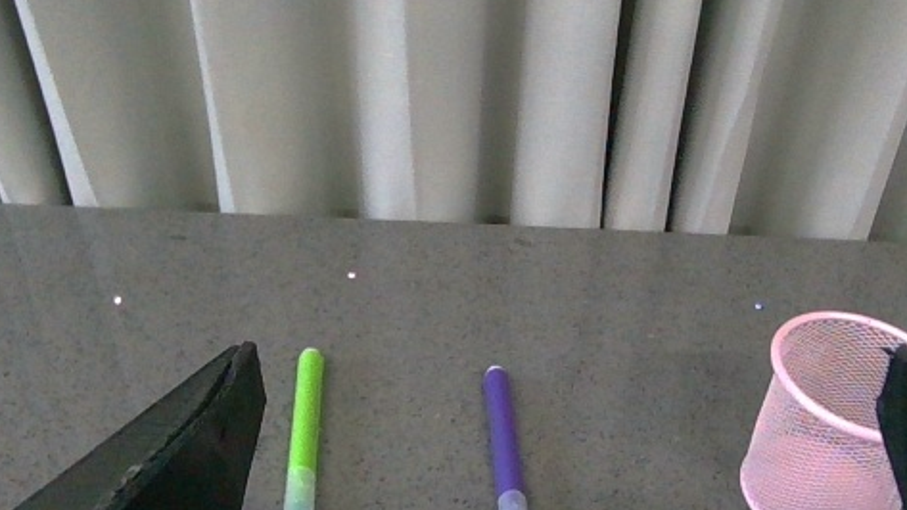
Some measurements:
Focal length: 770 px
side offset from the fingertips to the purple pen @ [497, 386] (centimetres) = 0.7 to the left
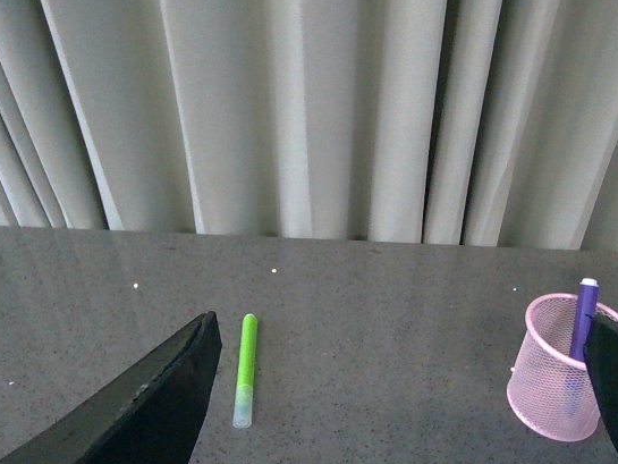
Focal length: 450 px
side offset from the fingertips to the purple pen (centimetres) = 19.2 to the right
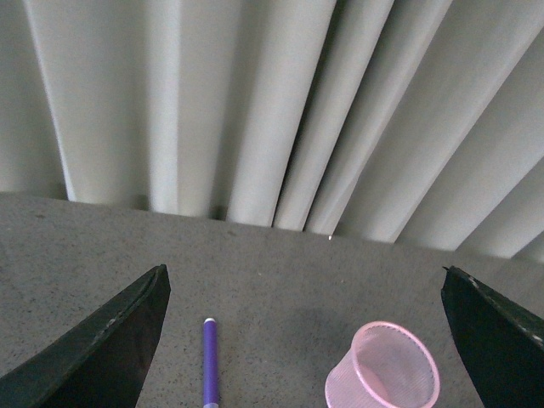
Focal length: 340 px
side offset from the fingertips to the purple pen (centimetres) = 7.4 to the left
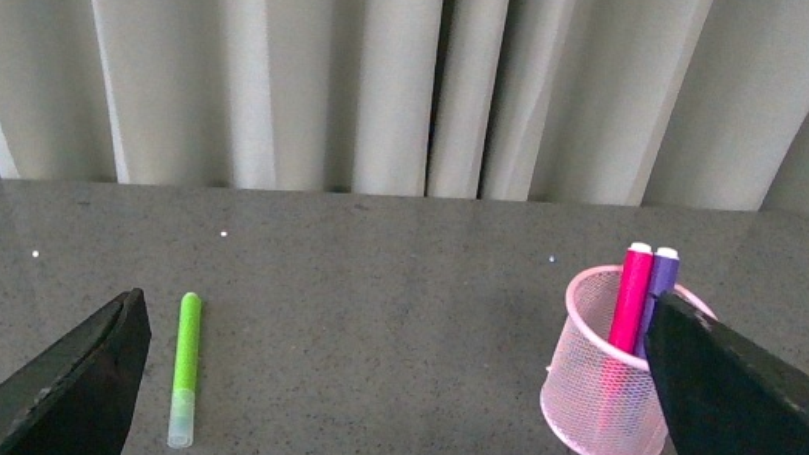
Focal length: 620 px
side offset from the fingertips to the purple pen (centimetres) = 18.8 to the right
